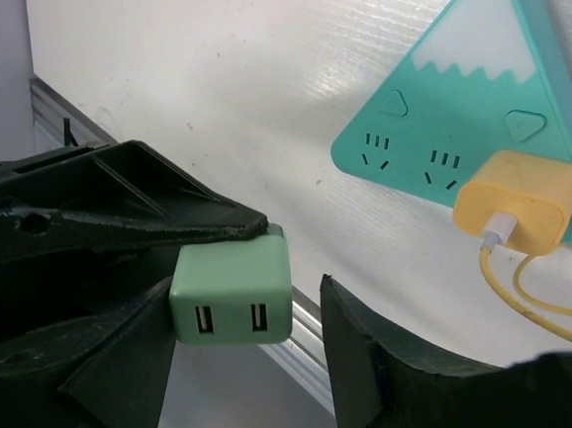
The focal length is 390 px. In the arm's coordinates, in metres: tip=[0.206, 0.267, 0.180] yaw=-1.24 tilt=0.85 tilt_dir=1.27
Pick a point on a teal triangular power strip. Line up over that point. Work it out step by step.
Teal triangular power strip: pixel (480, 88)
Where the gripper would land: (408, 198)
Offset right in the image ≈ 0.033 m
Offset up in the image ≈ 0.067 m
Image right, in the arm's axes = (cos(yaw), sin(yaw)) = (cos(-1.24), sin(-1.24)) = (0.325, -0.946)
Image up, in the arm's axes = (-sin(yaw), cos(yaw)) = (0.946, 0.325)
Move = offset right × image right + offset up × image up = 0.033 × (0.325, -0.946) + 0.067 × (0.946, 0.325) = (0.074, -0.009) m
Target = tip + move = (0.206, 0.267) + (0.074, -0.009) = (0.280, 0.258) m
Length of the move = √(0.074² + (-0.009)²) = 0.075 m
Already lined up (within 0.02 m)? 0.075 ≥ 0.02, so no
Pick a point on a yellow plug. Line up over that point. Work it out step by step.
Yellow plug: pixel (523, 185)
Where the gripper would land: (408, 198)
Offset right in the image ≈ 0.064 m
Offset up in the image ≈ 0.030 m
Image right, in the arm's axes = (cos(yaw), sin(yaw)) = (cos(-1.24), sin(-1.24)) = (0.325, -0.946)
Image up, in the arm's axes = (-sin(yaw), cos(yaw)) = (0.946, 0.325)
Move = offset right × image right + offset up × image up = 0.064 × (0.325, -0.946) + 0.030 × (0.946, 0.325) = (0.049, -0.051) m
Target = tip + move = (0.206, 0.267) + (0.049, -0.051) = (0.255, 0.216) m
Length of the move = √(0.049² + (-0.051)²) = 0.071 m
Already lined up (within 0.02 m)? 0.071 ≥ 0.02, so no
